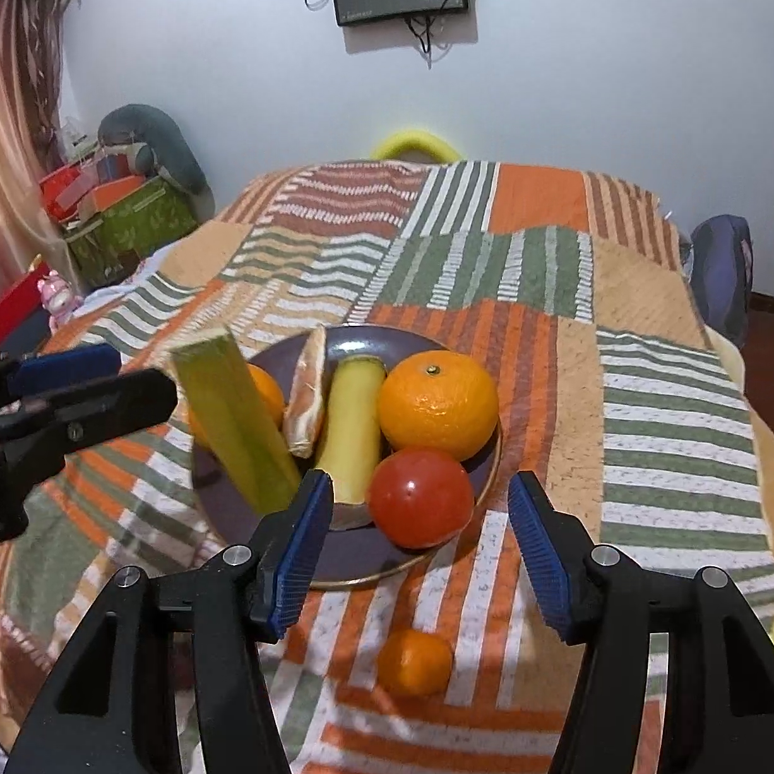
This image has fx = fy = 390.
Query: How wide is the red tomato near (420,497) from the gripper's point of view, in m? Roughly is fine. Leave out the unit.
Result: 0.05
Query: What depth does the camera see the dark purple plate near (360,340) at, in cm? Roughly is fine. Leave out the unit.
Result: 29
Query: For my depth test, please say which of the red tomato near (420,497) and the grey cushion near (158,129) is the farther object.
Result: grey cushion
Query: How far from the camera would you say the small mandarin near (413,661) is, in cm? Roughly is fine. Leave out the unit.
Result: 14
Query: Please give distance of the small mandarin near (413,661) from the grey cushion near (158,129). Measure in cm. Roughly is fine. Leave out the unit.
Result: 171
